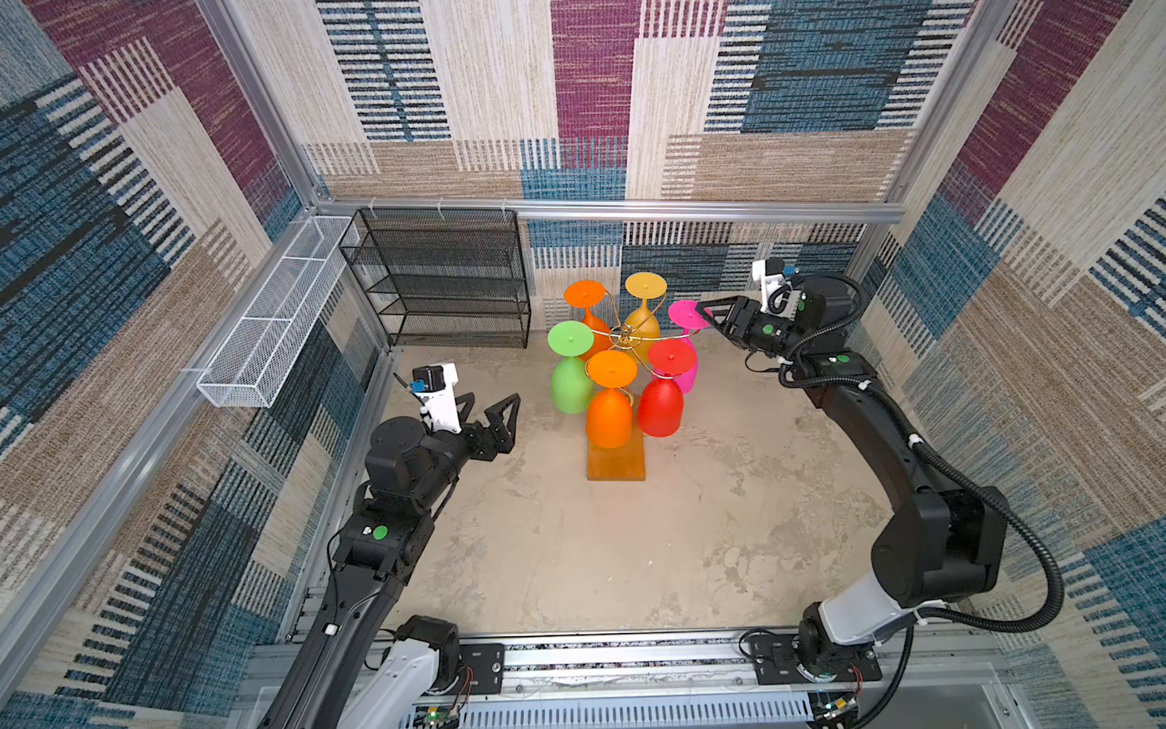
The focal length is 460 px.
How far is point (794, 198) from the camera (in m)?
0.991
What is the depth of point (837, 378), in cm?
59.2
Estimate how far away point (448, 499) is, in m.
0.628
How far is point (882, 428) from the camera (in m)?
0.528
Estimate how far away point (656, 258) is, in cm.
110.8
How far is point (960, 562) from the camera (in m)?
0.461
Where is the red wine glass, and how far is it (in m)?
(661, 397), 0.777 m
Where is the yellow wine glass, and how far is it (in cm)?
(642, 328), 90.1 cm
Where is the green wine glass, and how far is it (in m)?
(570, 340), 0.752 m
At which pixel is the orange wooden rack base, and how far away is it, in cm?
(627, 463), 97.0 cm
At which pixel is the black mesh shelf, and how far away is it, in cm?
(433, 277), 112.6 cm
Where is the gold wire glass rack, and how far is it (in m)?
(623, 332), 0.777 m
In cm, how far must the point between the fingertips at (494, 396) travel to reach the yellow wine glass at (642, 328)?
34.3
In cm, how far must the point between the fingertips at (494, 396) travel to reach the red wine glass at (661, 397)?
27.6
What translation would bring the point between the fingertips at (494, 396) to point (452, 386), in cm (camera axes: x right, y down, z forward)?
-3.4, -1.7, -10.2
